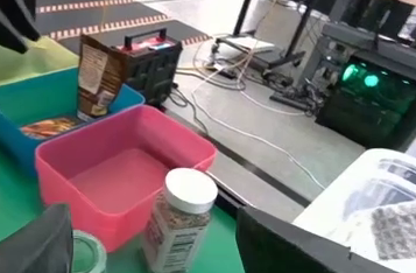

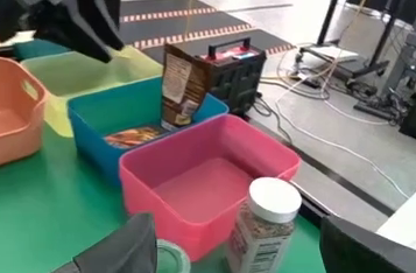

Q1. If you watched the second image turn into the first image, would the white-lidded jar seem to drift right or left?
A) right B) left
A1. B) left

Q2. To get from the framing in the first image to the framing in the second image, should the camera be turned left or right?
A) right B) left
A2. B) left

